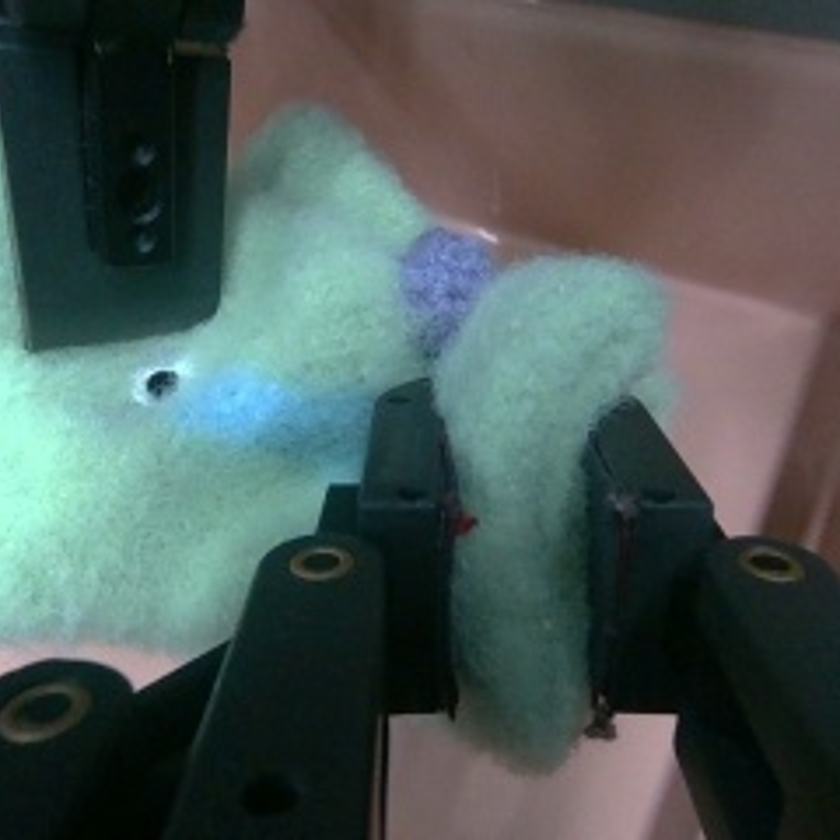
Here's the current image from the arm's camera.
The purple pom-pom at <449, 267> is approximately 0.4 in in width.
